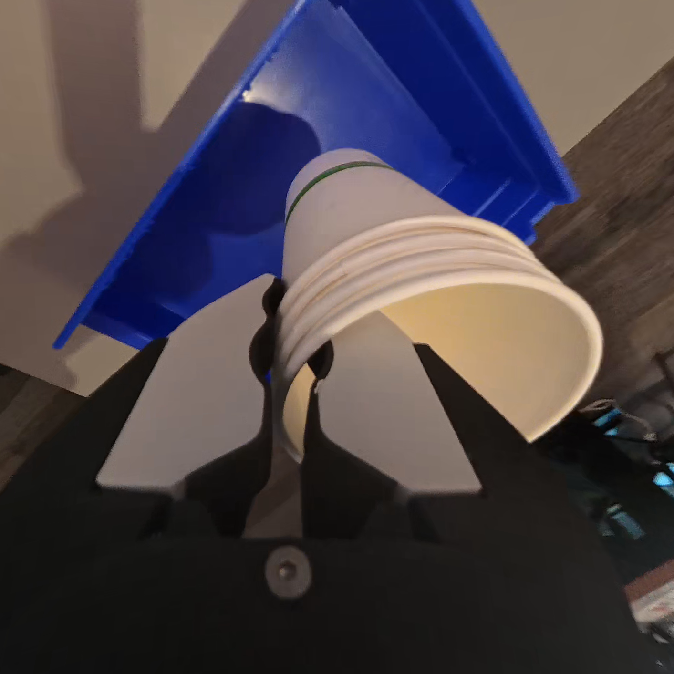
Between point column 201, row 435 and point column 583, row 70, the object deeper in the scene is point column 583, row 70.
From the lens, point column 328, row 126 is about 282 mm away.
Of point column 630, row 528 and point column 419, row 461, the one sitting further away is point column 630, row 528.
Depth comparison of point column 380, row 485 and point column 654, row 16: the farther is point column 654, row 16.
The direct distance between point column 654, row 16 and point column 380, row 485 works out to 452 mm.
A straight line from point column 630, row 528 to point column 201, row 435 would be 2131 mm long.
